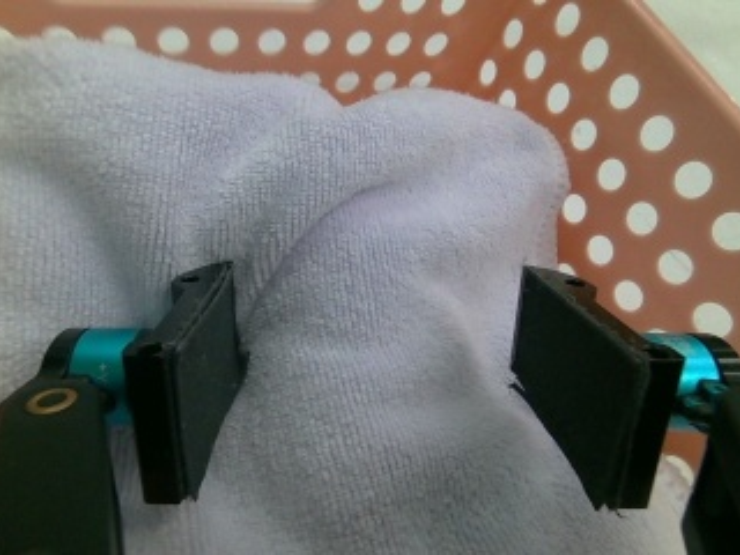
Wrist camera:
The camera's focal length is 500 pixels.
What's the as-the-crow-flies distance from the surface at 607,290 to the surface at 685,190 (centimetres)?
About 3 centimetres apart.

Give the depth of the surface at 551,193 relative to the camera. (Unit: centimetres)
Around 15 centimetres.

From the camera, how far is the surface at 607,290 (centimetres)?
15 centimetres or so.

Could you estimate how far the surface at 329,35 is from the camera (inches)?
Roughly 6 inches.

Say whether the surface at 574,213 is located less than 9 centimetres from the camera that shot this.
No

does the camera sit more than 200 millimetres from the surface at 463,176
No

